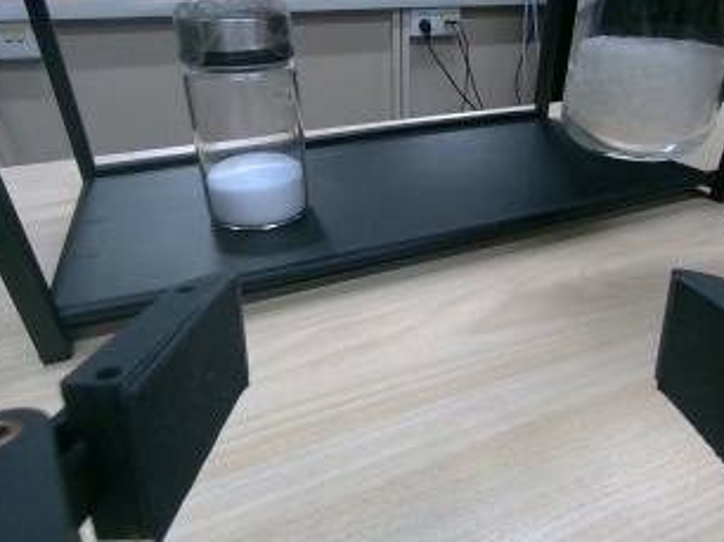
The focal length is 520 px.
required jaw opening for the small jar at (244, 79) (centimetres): 5.2
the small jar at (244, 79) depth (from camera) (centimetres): 24.4
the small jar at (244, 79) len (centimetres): 10.2
